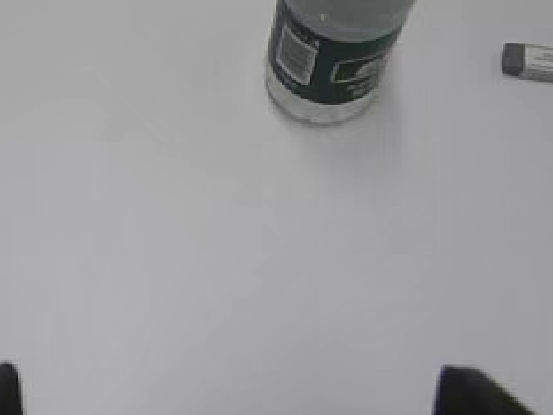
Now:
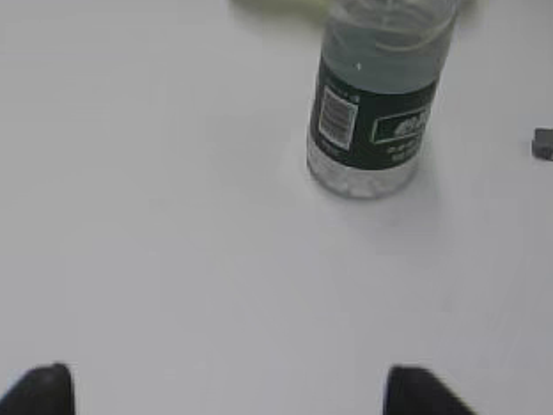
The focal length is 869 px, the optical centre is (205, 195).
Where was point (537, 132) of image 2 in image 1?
[508, 47]
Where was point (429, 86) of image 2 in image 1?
[394, 31]
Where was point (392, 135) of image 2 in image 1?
[353, 76]
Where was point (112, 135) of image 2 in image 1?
[59, 46]
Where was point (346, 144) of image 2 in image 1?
[305, 81]
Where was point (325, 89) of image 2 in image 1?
[284, 25]
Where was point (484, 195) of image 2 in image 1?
[446, 121]
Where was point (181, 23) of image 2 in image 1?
out of view
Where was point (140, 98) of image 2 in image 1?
out of view
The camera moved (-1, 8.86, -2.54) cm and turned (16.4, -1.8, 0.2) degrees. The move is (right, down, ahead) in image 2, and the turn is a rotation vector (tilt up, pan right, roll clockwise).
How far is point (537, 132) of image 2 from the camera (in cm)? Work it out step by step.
In image 1: (508, 47)
Lens distortion: small
With the camera's turn undone = (508, 47) rotated by (-16.4, 1.8, -0.2) degrees = (537, 296)
Parallax in y = 296 - 132 = 164 px
Pixels from centre = 296 - 195 = 101 px
Depth = (focal length * move down - pixels from centre * move ahead) / parallax = (869 * 8.86 - 101 * (-2.54)) / 164 = (7699.34 - (-256.54)) / 164 = 7955.88 / 164 = 48.5 cm
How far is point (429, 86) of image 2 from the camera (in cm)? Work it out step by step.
In image 1: (394, 31)
Lens distortion: small
With the camera's turn undone = (394, 31) rotated by (-16.4, 1.8, -0.2) degrees = (420, 281)
Parallax in y = 281 - 86 = 195 px
Pixels from centre = 281 - 195 = 86 px
Depth = (focal length * move down - pixels from centre * move ahead) / parallax = (869 * 8.86 - 86 * (-2.54)) / 195 = (7699.34 - (-218.44)) / 195 = 7917.78 / 195 = 40.6 cm
